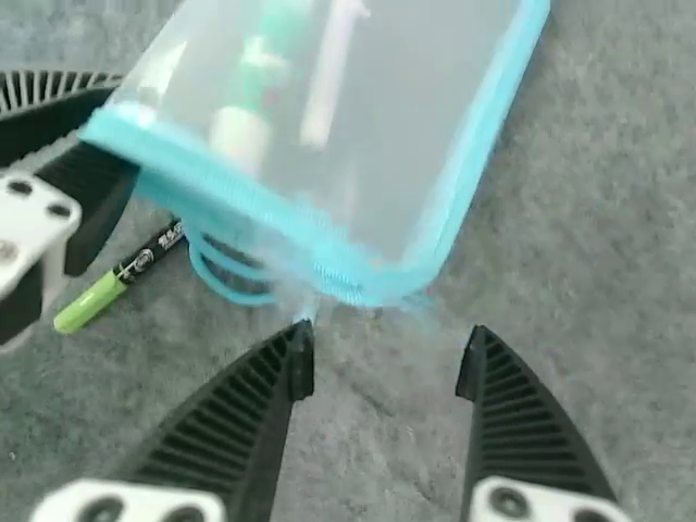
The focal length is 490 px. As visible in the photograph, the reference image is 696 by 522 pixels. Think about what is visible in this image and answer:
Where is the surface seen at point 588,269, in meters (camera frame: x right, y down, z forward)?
(0.124, 0.004, 0.263)

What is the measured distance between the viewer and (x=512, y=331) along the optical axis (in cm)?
26.4

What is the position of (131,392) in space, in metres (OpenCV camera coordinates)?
(-0.118, 0.068, 0.258)

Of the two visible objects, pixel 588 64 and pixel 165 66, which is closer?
pixel 165 66

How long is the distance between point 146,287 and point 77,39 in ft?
0.411

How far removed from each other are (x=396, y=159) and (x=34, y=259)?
0.168m

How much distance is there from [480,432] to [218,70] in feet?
0.627

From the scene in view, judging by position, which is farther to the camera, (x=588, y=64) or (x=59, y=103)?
(x=588, y=64)

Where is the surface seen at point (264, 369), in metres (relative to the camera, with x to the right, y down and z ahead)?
(-0.021, 0.025, 0.113)

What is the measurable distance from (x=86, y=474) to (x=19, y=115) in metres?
0.191

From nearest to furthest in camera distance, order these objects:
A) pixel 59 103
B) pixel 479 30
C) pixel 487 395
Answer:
1. pixel 487 395
2. pixel 59 103
3. pixel 479 30

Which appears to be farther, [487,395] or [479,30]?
[479,30]

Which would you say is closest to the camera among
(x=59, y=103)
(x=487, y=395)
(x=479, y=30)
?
(x=487, y=395)

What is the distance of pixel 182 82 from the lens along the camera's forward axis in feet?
0.684

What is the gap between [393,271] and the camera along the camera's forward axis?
18.3 centimetres

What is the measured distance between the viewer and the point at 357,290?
18.6 cm

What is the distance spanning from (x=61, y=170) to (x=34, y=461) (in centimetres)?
18.7

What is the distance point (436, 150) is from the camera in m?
0.251

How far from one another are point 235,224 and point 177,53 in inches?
3.17

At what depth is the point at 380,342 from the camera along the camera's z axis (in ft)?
0.855

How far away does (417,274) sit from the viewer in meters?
0.182

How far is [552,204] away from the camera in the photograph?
0.851 ft

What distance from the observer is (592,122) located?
0.257 metres
